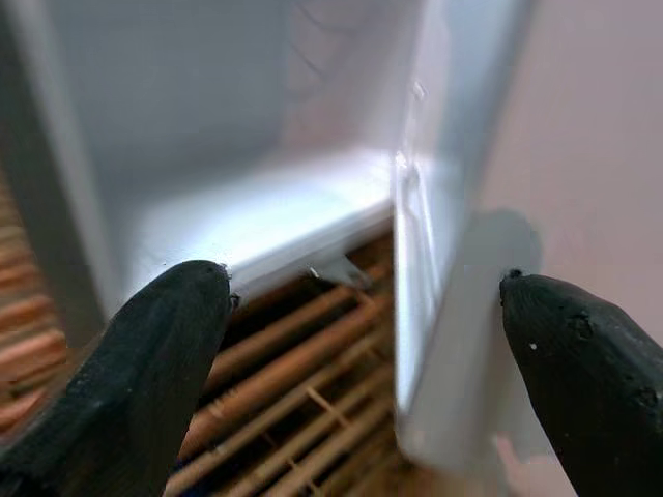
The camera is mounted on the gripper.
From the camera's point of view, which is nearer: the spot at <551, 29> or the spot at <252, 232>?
spot at <551, 29>

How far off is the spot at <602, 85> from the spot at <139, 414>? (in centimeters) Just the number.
10.9

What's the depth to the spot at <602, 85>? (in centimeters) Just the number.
9.1

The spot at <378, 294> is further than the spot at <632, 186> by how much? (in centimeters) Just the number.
31.1

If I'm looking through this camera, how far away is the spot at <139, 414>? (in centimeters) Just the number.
6.0

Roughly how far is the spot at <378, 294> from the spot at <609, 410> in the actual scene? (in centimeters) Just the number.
34.3

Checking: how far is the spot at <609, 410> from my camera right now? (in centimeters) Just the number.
6.5

